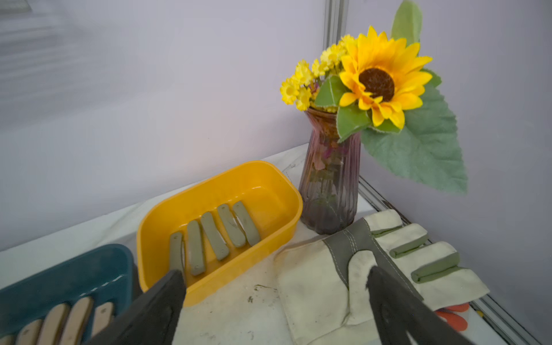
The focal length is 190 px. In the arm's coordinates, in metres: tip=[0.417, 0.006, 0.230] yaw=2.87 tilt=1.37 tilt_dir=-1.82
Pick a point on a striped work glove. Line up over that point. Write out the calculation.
Striped work glove: pixel (343, 268)
Going straight down, the gripper lands: below the picture
Gap right in the picture ≈ 0.079 m
Gap up in the picture ≈ 0.094 m
Picture right, in the arm's axes = (cos(yaw), sin(yaw)) = (cos(2.87), sin(2.87)) = (-0.963, 0.268)
Picture up, in the arm's axes = (-sin(yaw), cos(yaw)) = (-0.268, -0.963)
Move = gap right × picture right + gap up × picture up = 0.079 × (-0.963, 0.268) + 0.094 × (-0.268, -0.963) = (-0.101, -0.069) m
New position = tip + move = (0.417, 0.006) + (-0.101, -0.069) = (0.316, -0.063) m
Distance to move = √((-0.101)² + (-0.069)²) = 0.122 m
Lined up before moving (within 0.02 m)? 0.122 ≥ 0.02, so no
